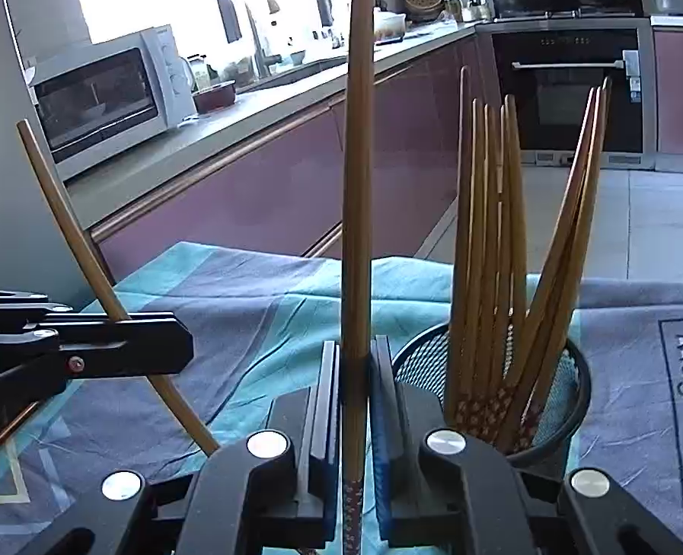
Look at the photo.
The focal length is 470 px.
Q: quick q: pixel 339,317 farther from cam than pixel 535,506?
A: yes
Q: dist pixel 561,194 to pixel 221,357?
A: 2.01 m
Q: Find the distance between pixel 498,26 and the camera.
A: 1.97 m
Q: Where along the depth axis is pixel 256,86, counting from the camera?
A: 1.43 m
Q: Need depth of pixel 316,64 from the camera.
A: 1.66 m
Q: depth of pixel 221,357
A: 0.39 m
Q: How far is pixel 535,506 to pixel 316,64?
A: 1.81 m
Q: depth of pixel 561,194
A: 1.99 m
